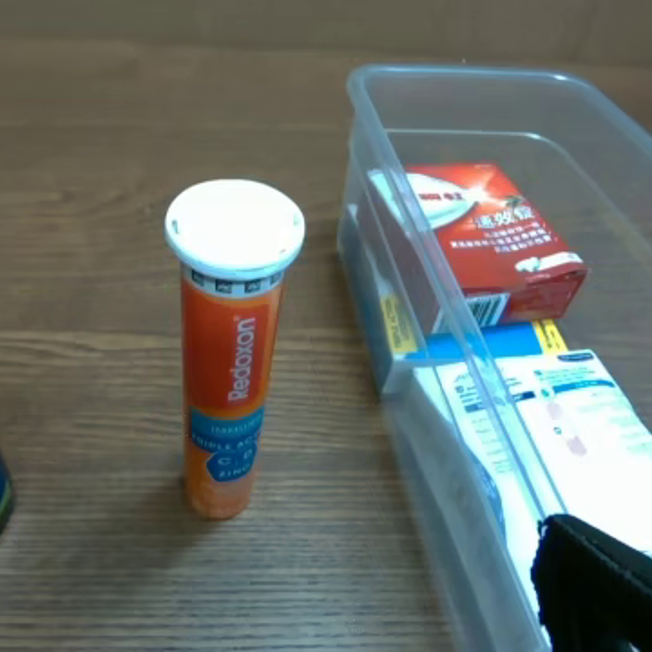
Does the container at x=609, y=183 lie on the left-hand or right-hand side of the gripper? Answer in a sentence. With the gripper as reference, the container at x=609, y=183 sits to the right.
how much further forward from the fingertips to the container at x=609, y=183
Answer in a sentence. The container at x=609, y=183 lies ahead of the gripper tips, along the gripper axis, by 236 mm.
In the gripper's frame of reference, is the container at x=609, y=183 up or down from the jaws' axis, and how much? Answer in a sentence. Aligning the fingers with the container at x=609, y=183, as seen in the wrist camera, takes a vertical move of 6 mm up.
